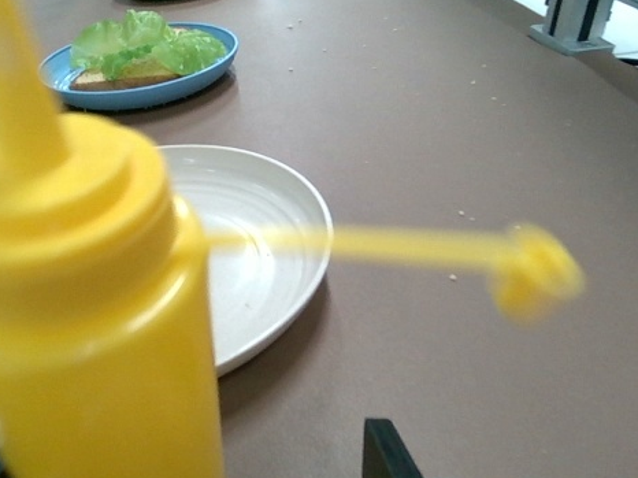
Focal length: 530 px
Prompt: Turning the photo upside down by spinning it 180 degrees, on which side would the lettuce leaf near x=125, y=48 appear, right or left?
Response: right

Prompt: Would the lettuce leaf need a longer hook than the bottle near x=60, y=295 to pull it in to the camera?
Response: yes

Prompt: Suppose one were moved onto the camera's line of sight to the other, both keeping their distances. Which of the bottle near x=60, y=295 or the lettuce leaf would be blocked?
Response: the lettuce leaf

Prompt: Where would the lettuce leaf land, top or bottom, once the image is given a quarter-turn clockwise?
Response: top

